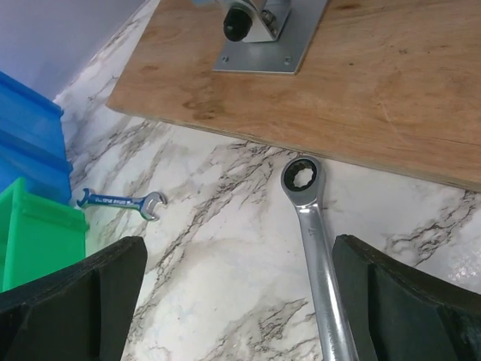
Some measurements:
Would the horizontal pixel coordinate of the centre be smaller than that of the small blue wrench at [143, 204]?
no
Suppose a grasp at the current spot misses the small blue wrench at [143, 204]. Seen from the camera, which side of the empty grasp is the small blue wrench at [143, 204] on, left or right?
left
